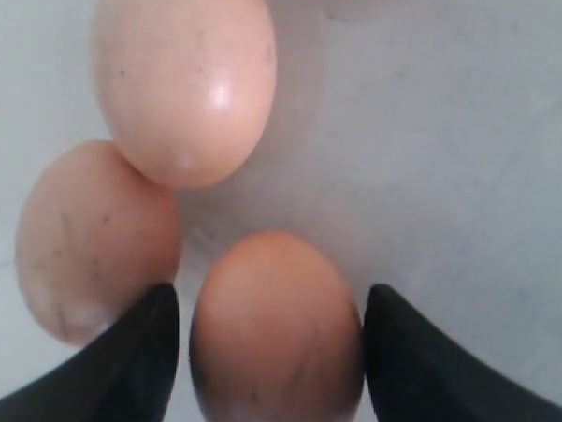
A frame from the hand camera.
Q: What is the true 3D distance from the spot at (343,225) to the spot at (51,236)? No need to be exact.
A: Estimated: 8 centimeters.
Q: what's the real distance the spot at (225,32) to the spot at (527,76)
No need to be exact.
A: Somewhere around 7 centimeters.
Q: Depth of the spot at (527,76) from the viewer? No need to be exact.
A: Roughly 11 centimeters from the viewpoint.
Q: The spot at (225,32) or the spot at (551,253): which one is farther away from the camera?
A: The spot at (551,253) is deeper.
Q: What distance is there between the spot at (551,253) and the spot at (513,62)? No need to be exact.
A: Looks like 5 centimeters.
Q: The spot at (343,225) is it farther from camera than the spot at (513,62)? Write 1 for yes and 0 for no.
A: 1
Q: Find the depth of the spot at (253,394). No need to be exact.
A: The camera is 10 centimeters from the spot at (253,394).
